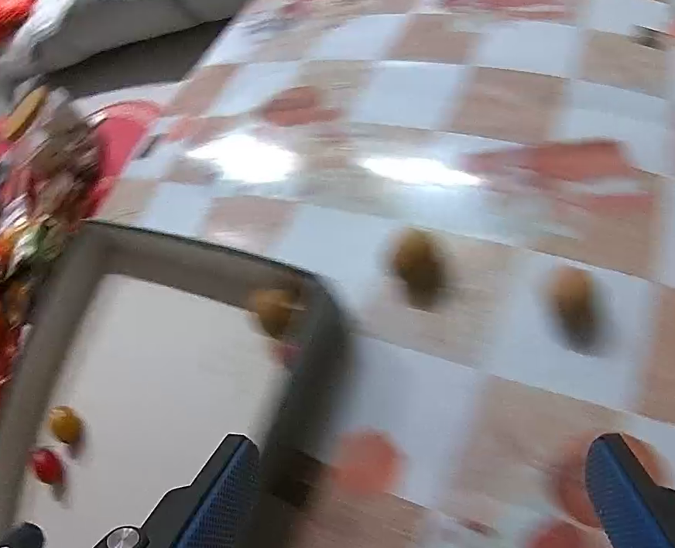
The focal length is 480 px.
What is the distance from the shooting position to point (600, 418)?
16.9cm

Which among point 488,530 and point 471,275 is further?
point 471,275

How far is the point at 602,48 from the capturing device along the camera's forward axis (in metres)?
0.257

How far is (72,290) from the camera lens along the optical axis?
0.308m

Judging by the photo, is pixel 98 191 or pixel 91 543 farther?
pixel 98 191

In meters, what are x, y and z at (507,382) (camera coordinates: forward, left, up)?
(0.192, -0.073, -0.047)

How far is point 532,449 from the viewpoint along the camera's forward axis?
17.5 cm

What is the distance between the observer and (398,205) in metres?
0.254

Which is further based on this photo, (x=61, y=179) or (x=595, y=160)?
(x=61, y=179)

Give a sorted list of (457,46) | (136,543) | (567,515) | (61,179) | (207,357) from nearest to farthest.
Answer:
(136,543) < (567,515) < (207,357) < (457,46) < (61,179)

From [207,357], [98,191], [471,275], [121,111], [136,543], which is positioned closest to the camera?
[136,543]

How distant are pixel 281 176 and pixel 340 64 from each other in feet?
0.350

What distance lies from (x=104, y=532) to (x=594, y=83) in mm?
398

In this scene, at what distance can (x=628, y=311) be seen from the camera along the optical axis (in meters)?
0.184

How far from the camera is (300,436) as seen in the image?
215 mm

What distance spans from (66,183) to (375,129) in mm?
625

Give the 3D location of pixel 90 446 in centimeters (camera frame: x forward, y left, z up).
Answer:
(25.6, 15.9, -10.2)

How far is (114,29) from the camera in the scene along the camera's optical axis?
151.4cm

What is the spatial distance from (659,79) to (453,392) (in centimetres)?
23.4

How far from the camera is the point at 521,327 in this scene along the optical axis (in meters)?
0.200

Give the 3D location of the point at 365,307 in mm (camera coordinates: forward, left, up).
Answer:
(234, -14, -17)

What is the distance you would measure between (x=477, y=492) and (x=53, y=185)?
79.0cm

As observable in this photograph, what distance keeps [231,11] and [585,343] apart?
1.466 m
